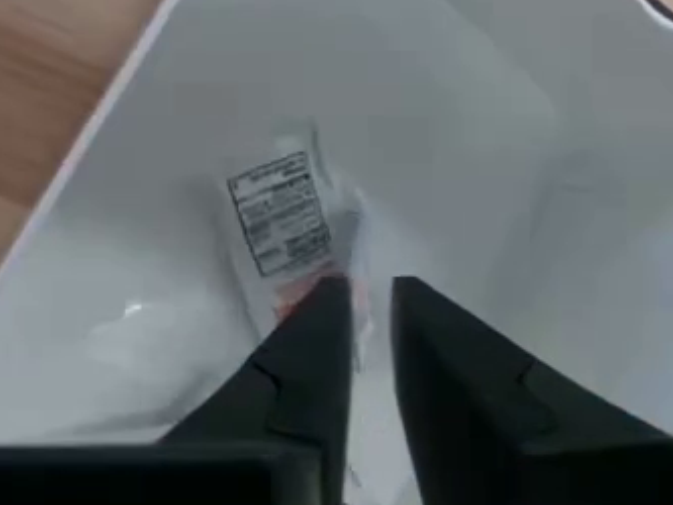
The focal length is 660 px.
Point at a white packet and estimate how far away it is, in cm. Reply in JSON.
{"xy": [292, 215], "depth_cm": 16.2}
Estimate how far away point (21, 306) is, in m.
0.140
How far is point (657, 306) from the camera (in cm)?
15.8
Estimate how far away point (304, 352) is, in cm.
7.6
